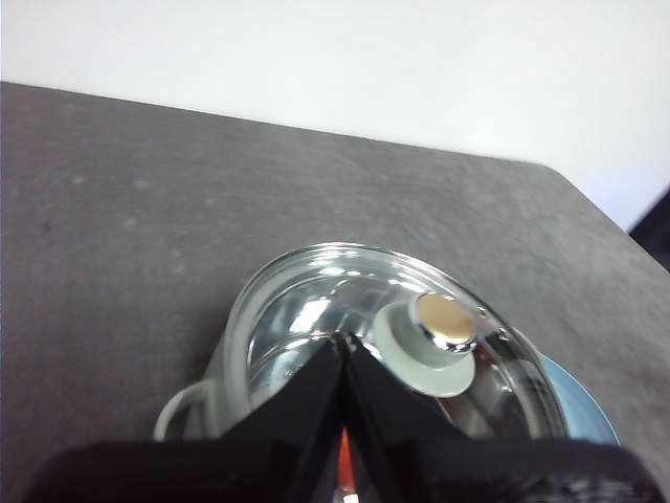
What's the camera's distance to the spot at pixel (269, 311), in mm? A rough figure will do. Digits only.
337
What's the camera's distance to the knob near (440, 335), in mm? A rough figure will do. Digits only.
269
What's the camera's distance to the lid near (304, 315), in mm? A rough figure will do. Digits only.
367
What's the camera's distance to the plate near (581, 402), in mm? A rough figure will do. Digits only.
550
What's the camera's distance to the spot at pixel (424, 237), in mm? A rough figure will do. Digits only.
721
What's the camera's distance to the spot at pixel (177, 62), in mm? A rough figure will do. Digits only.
691
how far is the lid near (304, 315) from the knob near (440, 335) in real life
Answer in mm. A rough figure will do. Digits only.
130
